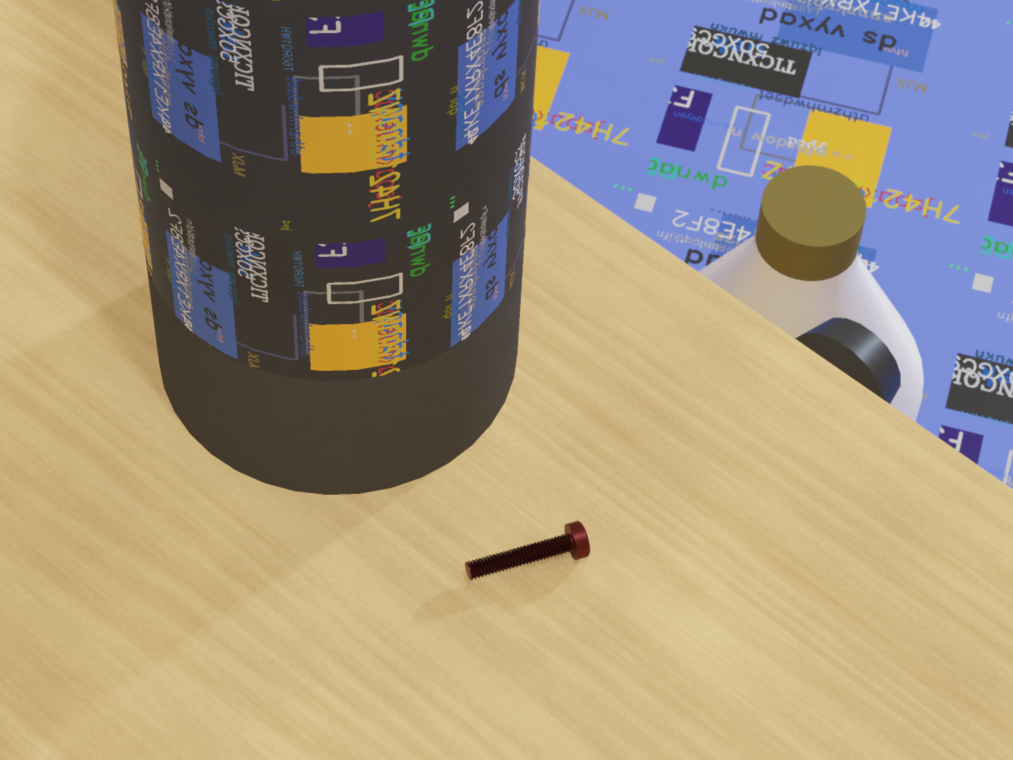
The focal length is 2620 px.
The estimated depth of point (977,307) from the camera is 1.119 m.
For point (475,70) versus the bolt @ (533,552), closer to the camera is point (475,70).
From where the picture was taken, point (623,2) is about 1.217 m away.
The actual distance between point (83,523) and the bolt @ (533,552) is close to 0.091 m.
